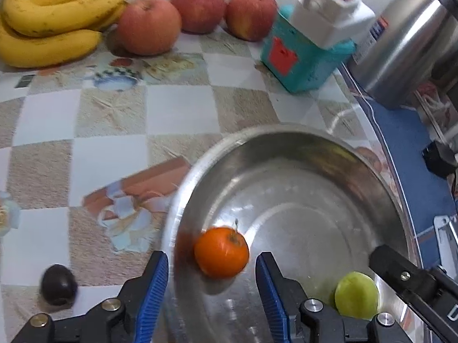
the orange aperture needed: 1.4 in
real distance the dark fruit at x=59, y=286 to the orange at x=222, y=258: 4.3 in
